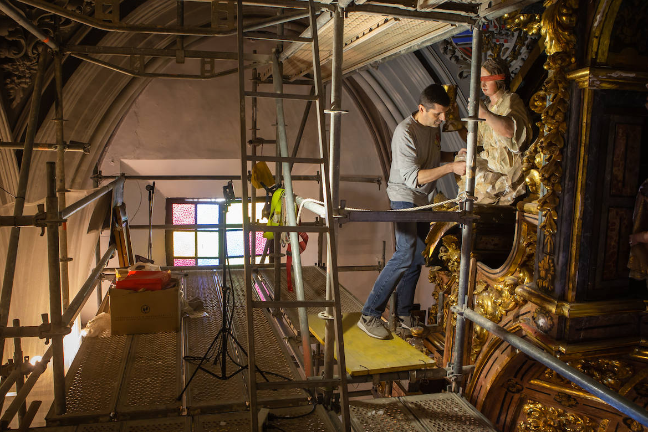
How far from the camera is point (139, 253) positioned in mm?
9367

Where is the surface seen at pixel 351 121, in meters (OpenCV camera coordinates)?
(0.53, -1.88, 9.85)

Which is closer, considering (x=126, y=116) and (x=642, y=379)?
(x=642, y=379)

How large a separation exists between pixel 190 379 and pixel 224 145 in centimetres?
654

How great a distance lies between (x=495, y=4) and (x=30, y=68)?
14.7 ft

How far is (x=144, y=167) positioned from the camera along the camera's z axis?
9045 millimetres

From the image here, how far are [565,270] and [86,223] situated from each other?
19.1 feet

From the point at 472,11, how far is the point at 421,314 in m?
4.58

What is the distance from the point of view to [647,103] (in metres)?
3.10

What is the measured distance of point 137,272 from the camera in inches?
154

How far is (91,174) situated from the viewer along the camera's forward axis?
686cm

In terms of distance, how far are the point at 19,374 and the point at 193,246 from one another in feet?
22.9

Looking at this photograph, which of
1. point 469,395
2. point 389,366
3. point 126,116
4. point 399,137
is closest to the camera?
point 389,366

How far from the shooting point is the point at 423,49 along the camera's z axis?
6.31 m

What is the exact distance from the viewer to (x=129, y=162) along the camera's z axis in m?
8.94

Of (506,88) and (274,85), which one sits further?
(506,88)

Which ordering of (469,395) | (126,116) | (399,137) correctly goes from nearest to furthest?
(399,137) < (469,395) < (126,116)

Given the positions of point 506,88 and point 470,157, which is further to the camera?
point 506,88

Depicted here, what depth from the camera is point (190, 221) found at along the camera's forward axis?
9703 millimetres

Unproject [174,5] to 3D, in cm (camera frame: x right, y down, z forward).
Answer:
(-195, -274, 638)

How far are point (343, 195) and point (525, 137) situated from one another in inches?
246

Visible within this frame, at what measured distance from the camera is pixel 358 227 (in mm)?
10516

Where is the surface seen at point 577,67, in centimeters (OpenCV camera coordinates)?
(159, -94, 316)
